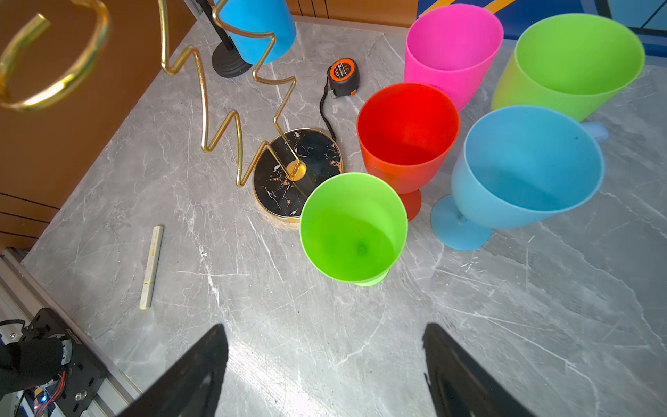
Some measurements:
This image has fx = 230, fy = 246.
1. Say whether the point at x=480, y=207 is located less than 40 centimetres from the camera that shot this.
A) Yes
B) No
A)
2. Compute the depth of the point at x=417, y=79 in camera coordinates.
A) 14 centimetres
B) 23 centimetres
B)
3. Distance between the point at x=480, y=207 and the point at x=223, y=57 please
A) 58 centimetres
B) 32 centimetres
A)
